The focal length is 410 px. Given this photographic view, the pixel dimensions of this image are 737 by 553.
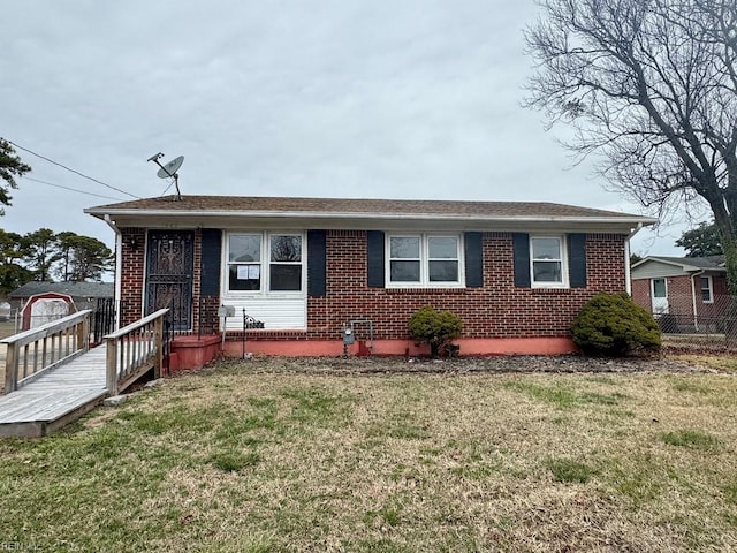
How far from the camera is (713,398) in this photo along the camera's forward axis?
5027 mm

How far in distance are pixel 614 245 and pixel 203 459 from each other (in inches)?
361

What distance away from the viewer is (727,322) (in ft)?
37.7

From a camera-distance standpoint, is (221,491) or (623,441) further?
(623,441)

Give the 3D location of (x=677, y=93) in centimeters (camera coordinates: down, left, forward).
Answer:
(-600, -1017, 1355)

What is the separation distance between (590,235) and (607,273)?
3.00 ft

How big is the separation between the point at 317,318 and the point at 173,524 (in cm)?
618

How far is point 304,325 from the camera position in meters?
8.48

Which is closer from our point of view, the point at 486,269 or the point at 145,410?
the point at 145,410

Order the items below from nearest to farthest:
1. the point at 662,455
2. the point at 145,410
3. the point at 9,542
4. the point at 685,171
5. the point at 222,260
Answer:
the point at 9,542, the point at 662,455, the point at 145,410, the point at 222,260, the point at 685,171

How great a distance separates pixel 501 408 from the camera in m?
4.59

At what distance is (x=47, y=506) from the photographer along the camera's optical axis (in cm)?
249

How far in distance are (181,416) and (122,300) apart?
4.80 m

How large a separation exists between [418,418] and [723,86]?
1575cm

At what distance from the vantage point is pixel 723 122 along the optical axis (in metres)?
13.4

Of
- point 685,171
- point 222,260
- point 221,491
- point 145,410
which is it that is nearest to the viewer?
point 221,491

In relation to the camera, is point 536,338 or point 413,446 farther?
point 536,338

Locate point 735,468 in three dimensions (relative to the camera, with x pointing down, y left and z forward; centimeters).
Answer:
(139, -265, 298)

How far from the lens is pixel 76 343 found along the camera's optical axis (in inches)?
269

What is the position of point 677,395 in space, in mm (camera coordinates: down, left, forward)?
(1493, -3873, 5164)

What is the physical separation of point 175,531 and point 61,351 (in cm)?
559

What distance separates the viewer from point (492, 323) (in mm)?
8750

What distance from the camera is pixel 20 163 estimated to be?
2217cm
